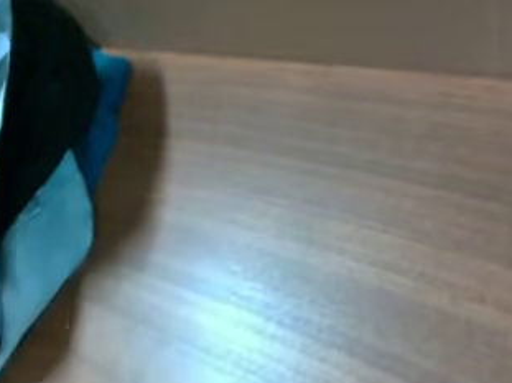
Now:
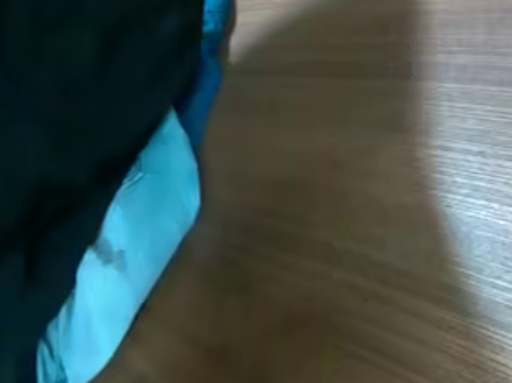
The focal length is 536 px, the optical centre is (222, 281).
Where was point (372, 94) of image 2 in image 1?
[241, 163]
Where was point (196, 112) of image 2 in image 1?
[95, 155]
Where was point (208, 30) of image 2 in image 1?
[108, 92]
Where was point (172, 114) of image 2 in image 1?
[70, 157]
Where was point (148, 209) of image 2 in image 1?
[43, 242]
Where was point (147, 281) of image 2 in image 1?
[35, 308]
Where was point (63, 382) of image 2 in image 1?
out of view
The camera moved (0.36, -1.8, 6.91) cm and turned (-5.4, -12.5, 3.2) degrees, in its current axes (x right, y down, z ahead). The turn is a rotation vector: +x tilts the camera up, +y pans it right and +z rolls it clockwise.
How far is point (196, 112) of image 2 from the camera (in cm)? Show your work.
In image 1: (95, 155)
Lens distortion: small
Without the rotation = (95, 155) rotated by (5.4, 12.5, -3.2) degrees = (204, 109)
Shift in x = 204 - 196 = 8 px, too small to triangulate
Depth by eye ~ 49.1 cm
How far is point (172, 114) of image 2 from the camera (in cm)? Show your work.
In image 1: (70, 157)
Lens distortion: small
Without the rotation = (70, 157) rotated by (5.4, 12.5, -3.2) degrees = (181, 114)
Shift in x = 181 - 172 = 9 px, too small to triangulate
Depth by eye ~ 47.3 cm
